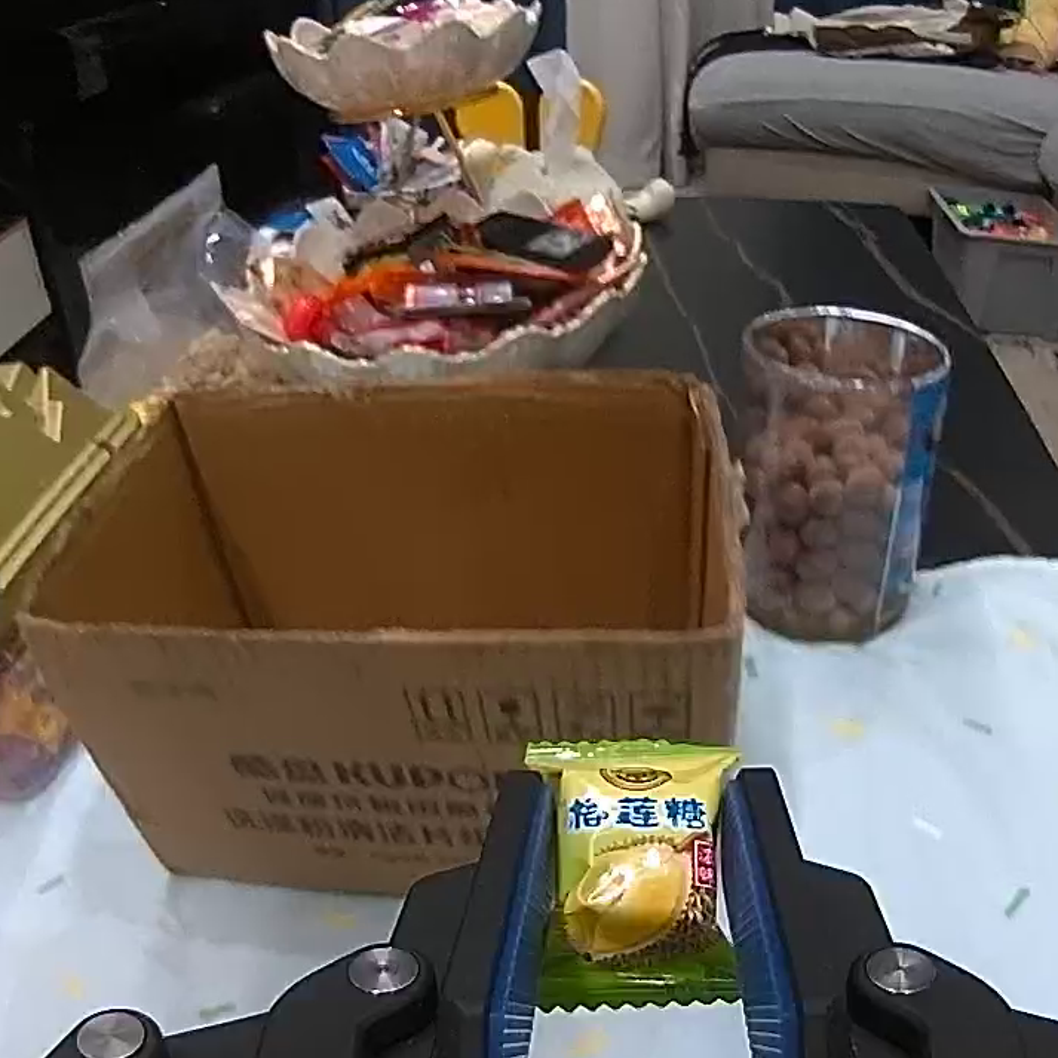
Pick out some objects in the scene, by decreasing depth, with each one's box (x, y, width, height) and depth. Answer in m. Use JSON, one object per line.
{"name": "clear plastic jar", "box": [743, 307, 207, 334], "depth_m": 0.381}
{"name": "brown cardboard box", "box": [22, 372, 721, 520], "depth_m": 0.362}

